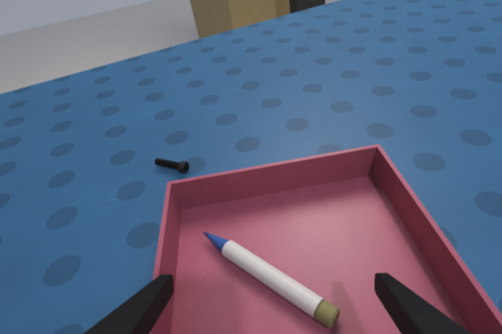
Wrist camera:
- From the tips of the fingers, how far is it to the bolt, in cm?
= 14.8
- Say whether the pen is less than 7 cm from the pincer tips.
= Yes.
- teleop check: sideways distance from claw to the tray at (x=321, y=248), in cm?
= right 2.7
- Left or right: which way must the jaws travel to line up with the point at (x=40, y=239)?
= left
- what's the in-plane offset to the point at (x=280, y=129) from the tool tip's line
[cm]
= right 0.7, then up 5.9
